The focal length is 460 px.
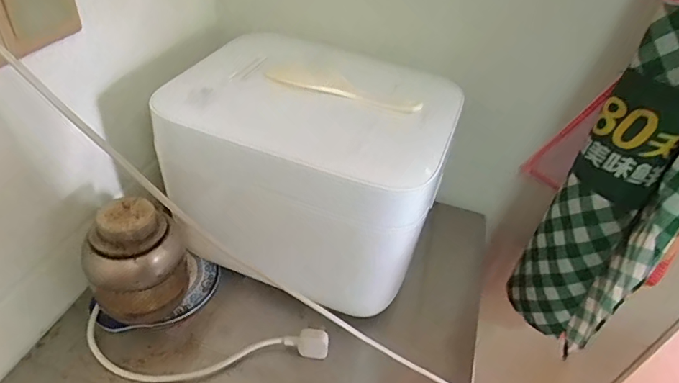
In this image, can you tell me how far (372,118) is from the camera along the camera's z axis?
493mm

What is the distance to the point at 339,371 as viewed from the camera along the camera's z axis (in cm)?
54.0

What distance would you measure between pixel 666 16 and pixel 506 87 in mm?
273

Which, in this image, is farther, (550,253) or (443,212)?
(443,212)

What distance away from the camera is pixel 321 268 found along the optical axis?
536 mm

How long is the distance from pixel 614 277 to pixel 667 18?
0.348 m

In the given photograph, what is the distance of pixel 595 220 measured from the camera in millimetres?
596

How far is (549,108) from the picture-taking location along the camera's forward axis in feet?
2.520

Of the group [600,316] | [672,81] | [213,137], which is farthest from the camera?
[600,316]

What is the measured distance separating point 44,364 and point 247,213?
28.5 cm

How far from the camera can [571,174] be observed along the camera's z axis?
2.097ft

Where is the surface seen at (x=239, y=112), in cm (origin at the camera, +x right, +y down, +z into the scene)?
(-10.7, -8.4, 48.8)

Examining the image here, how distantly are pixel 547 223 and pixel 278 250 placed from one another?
16.08 inches

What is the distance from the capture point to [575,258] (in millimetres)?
632

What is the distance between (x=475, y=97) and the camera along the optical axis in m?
0.822

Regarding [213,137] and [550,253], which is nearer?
[213,137]

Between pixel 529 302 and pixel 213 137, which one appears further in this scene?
pixel 529 302

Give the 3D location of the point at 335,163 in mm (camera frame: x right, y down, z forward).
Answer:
(-4, -27, 443)

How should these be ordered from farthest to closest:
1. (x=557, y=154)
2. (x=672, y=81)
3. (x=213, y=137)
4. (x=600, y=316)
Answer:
(x=557, y=154), (x=600, y=316), (x=672, y=81), (x=213, y=137)

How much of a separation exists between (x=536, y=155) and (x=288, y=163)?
0.454 metres

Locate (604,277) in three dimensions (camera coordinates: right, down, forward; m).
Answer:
(0.399, 0.129, 0.686)

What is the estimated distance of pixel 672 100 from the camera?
1.731 feet

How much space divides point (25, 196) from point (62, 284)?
5.72 inches
